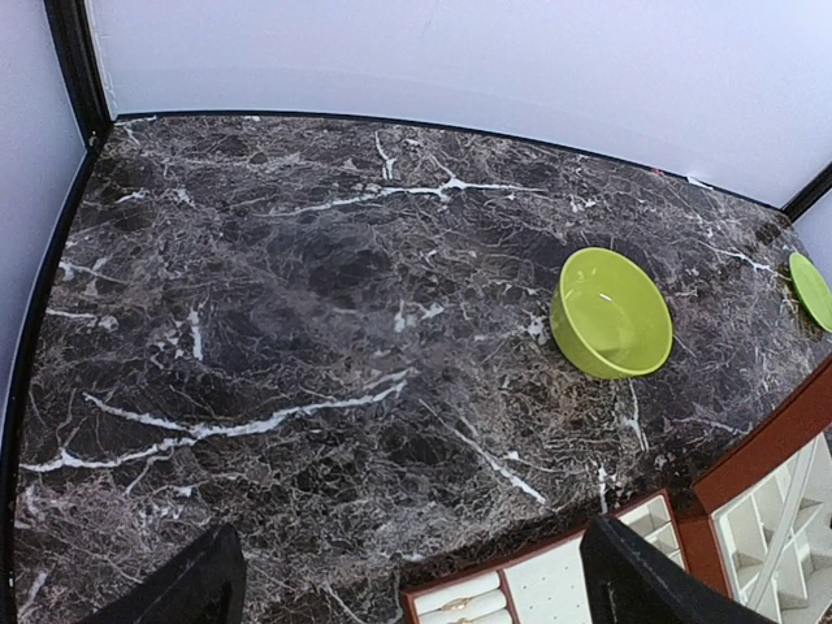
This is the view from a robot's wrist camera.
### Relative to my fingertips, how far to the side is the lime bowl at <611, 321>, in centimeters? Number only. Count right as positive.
17.8

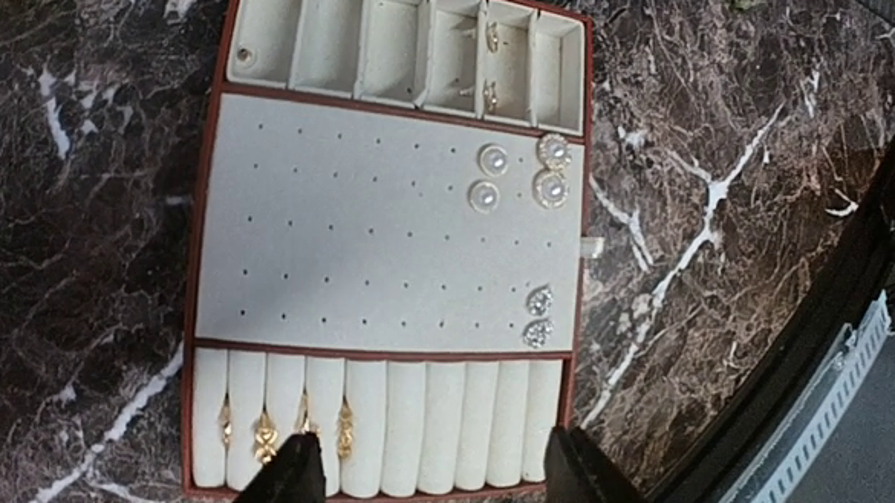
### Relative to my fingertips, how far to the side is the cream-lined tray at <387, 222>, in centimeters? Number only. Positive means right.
-1.6

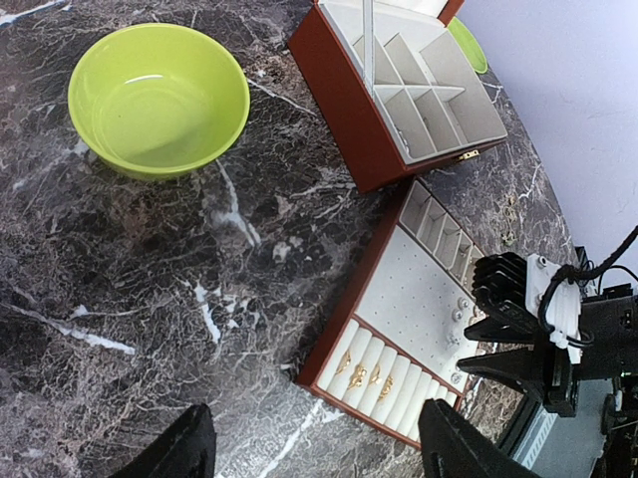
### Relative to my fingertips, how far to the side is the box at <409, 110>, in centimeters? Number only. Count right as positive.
9.5

